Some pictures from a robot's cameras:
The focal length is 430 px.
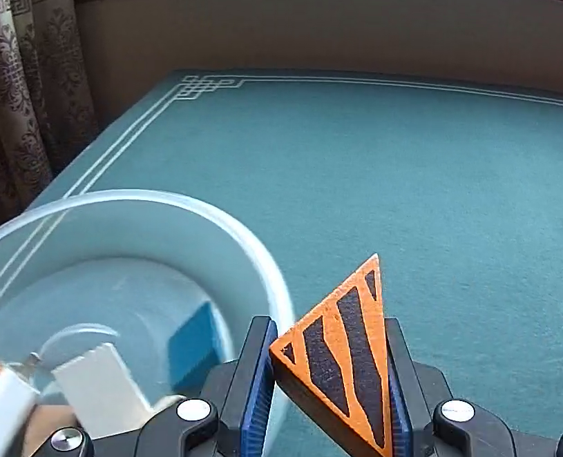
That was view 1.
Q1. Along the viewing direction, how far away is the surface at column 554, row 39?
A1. 17.0 inches.

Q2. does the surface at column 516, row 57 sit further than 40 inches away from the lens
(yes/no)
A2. No.

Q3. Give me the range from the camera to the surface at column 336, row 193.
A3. 11.8 inches.

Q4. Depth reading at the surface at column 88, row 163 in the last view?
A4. 14.4 inches.

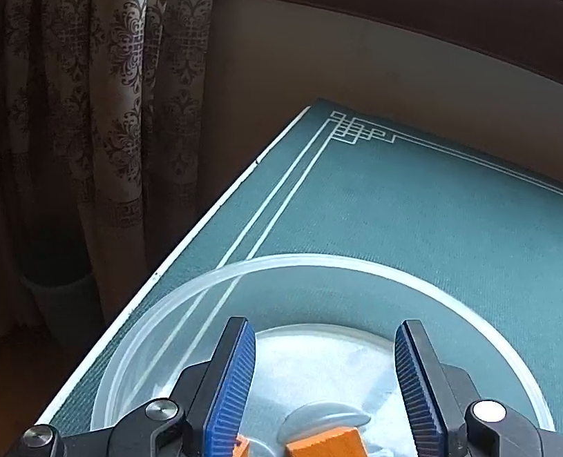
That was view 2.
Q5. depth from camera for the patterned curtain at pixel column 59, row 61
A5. 21.7 inches.

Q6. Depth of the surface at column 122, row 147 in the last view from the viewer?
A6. 23.7 inches.

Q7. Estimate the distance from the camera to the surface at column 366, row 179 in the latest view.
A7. 15.9 inches.

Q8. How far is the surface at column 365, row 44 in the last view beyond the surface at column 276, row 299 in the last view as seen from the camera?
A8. 11.2 inches.

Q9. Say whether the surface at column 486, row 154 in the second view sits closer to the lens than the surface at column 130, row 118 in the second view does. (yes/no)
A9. Yes.

